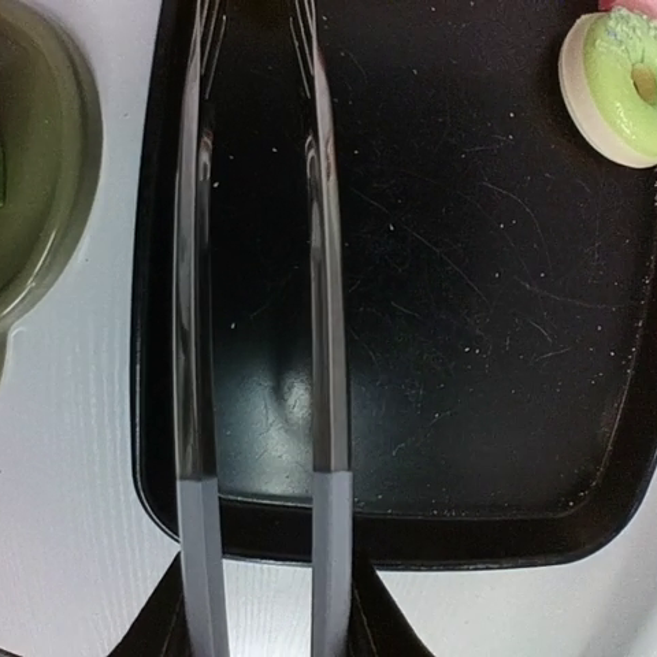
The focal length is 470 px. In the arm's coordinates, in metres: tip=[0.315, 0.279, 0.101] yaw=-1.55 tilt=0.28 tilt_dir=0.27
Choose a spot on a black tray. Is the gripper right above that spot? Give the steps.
Black tray: pixel (463, 344)
Spot straight below the gripper: (287, 408)
Offset right in the picture ~ 0.074 m
Offset up in the picture ~ 0.027 m
Picture right, in the arm's axes = (cos(yaw), sin(yaw)) = (cos(-1.55), sin(-1.55)) = (0.021, -1.000)
Picture up, in the arm's axes = (-sin(yaw), cos(yaw)) = (1.000, 0.021)
Move = offset right * picture right + offset up * picture up = 0.074 * (0.021, -1.000) + 0.027 * (1.000, 0.021) = (0.029, -0.073) m
New position = tip + move = (0.315, 0.279) + (0.029, -0.073) = (0.344, 0.206) m
Distance to move = sqrt(0.029**2 + (-0.073)**2) = 0.079 m
Lined up (within 0.02 m)? 0.079 >= 0.02, so no
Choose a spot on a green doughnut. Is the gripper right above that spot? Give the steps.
Green doughnut: pixel (628, 84)
Spot straight below the gripper: (287, 408)
Offset right in the picture ~ 0.136 m
Offset up in the picture ~ 0.136 m
Picture right, in the arm's axes = (cos(yaw), sin(yaw)) = (cos(-1.55), sin(-1.55)) = (0.021, -1.000)
Picture up, in the arm's axes = (-sin(yaw), cos(yaw)) = (1.000, 0.021)
Move = offset right * picture right + offset up * picture up = 0.136 * (0.021, -1.000) + 0.136 * (1.000, 0.021) = (0.139, -0.133) m
New position = tip + move = (0.315, 0.279) + (0.139, -0.133) = (0.454, 0.146) m
Distance to move = sqrt(0.139**2 + (-0.133)**2) = 0.192 m
Lined up (within 0.02 m)? 0.192 >= 0.02, so no
